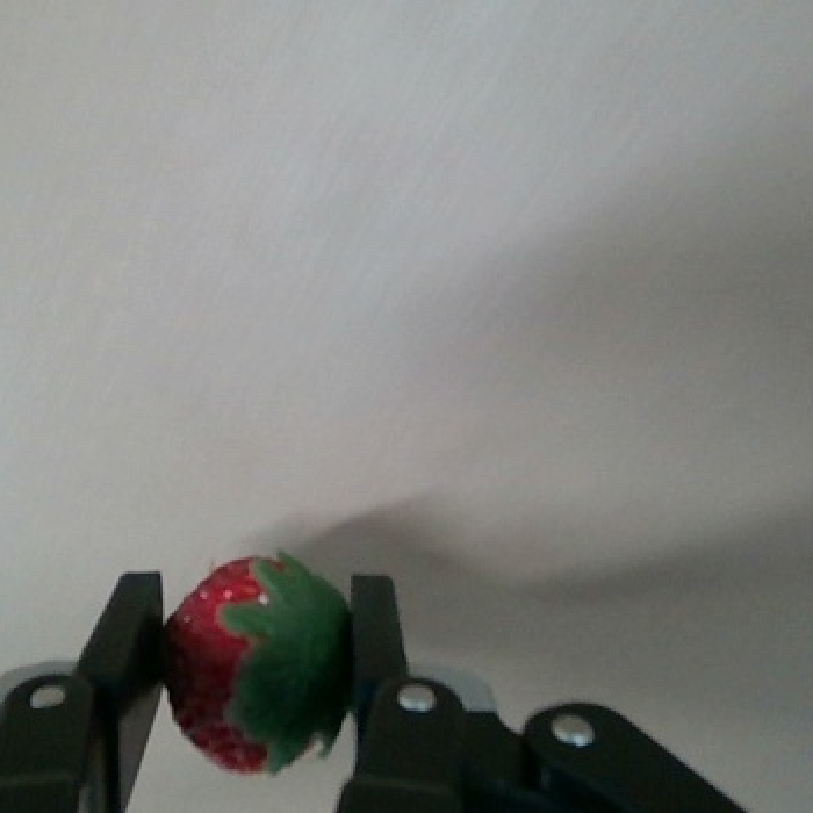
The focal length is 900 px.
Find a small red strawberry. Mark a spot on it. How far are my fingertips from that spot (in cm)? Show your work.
Where the fingertips would meet: pixel (260, 628), depth ≈ 16.4 cm
Small red strawberry: pixel (258, 635), depth ≈ 13.5 cm
Ahead = object depth − fingertip depth = 13.5 − 16.4 = -2.9 cm
Right of the fingertips ≈ 0.2 cm
Down from the fingertips ≈ -1.0 cm
Straight-line distance = √(ahead² + right² + down²) = √((-2.9)² + 0.2² + (-1.0)²) = 3.1 cm
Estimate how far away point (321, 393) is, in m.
0.18
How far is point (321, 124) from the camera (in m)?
0.17
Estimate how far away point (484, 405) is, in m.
0.17
